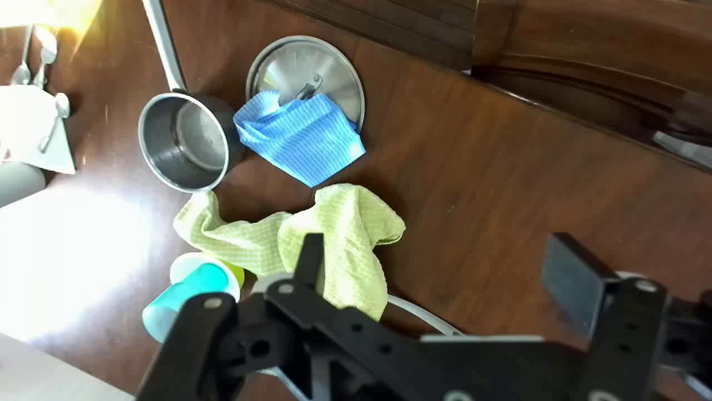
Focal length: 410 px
Q: Estimate the camera's range to the silvery lid at (x=294, y=62).
1) 61.0 centimeters 2) 86.5 centimeters 3) 43.1 centimeters
A: 1
Q: Say whether the blue towel at (x=305, y=136) sits closer to the lens than pixel (x=125, y=267) does.
1) No 2) Yes
A: 2
Q: The yellow-green cloth at (x=344, y=240) is how far from the camera?
1) 35.9 centimeters 2) 61.5 centimeters 3) 20.9 centimeters
A: 2
Q: What depth does the camera see the pot at (x=183, y=140) at?
1) 68.6 centimeters 2) 119.7 centimeters
A: 1
Q: how far is the pot at (x=183, y=140) from the yellow-green cloth at (x=344, y=240) in real life
1) 32.5 centimeters 2) 79.9 centimeters 3) 51.0 centimeters
A: 1
Q: If I'm looking through this camera, how far away is pixel (x=291, y=252)?
1) 286.3 centimeters 2) 33.9 centimeters 3) 69.0 centimeters 4) 140.5 centimeters
A: 3
